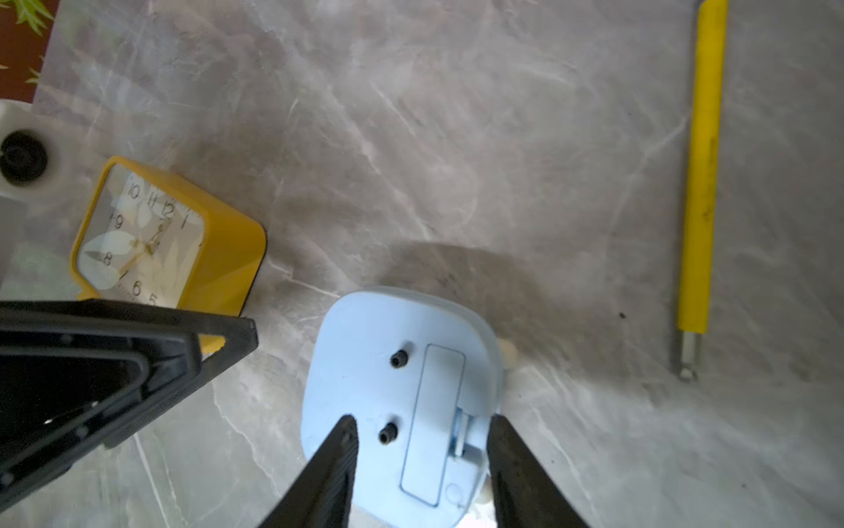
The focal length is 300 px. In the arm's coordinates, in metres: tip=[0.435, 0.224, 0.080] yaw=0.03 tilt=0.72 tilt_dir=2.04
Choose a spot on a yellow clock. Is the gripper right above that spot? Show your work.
Yellow clock: pixel (169, 242)
Going straight down, the gripper lands at: (447, 407)
Error right in the picture: about -0.208 m
Error up in the picture: about 0.083 m
Picture right, in the arm's axes = (cos(yaw), sin(yaw)) = (cos(0.03), sin(0.03)) = (1.000, 0.030)
Picture up, in the arm's axes = (-sin(yaw), cos(yaw)) = (-0.030, 1.000)
Move = error right * picture right + error up * picture up = -0.208 * (1.000, 0.030) + 0.083 * (-0.030, 1.000) = (-0.210, 0.077) m
Target = tip + move = (0.435, 0.224) + (-0.210, 0.077) = (0.225, 0.301) m
Distance to move = sqrt((-0.210)^2 + 0.077^2) = 0.224 m
Lined up (within 0.02 m)? 0.224 >= 0.02, so no
